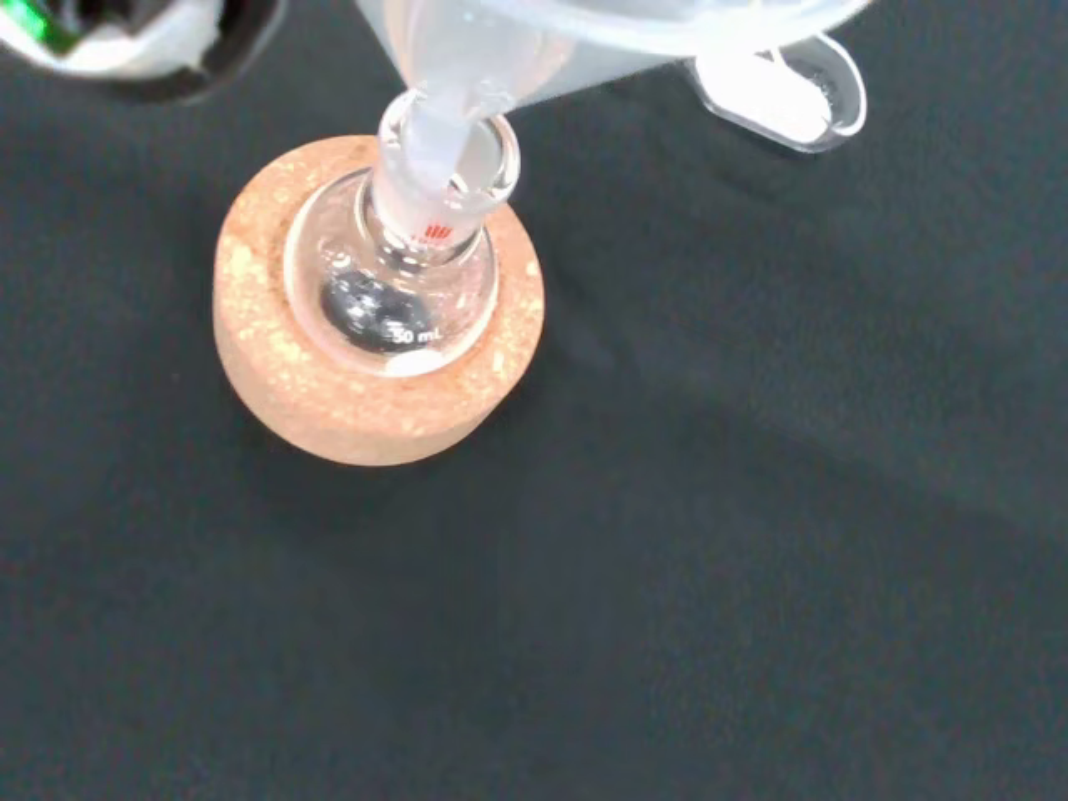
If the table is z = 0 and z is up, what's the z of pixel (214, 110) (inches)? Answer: 0.0
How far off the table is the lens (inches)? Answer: 10.0
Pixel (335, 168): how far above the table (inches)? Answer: 1.2
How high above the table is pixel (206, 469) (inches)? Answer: 0.0
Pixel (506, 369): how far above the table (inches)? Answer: 1.1
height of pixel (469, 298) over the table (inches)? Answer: 1.7
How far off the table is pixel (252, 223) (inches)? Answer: 1.2
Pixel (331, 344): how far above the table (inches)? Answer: 1.3
